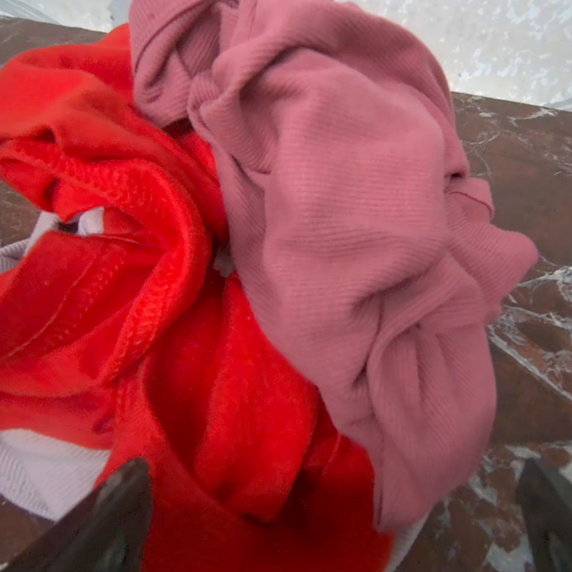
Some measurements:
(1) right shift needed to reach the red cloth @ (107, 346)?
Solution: Nope.
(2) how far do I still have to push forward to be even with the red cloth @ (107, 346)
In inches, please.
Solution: Approximately 1.0 inches.
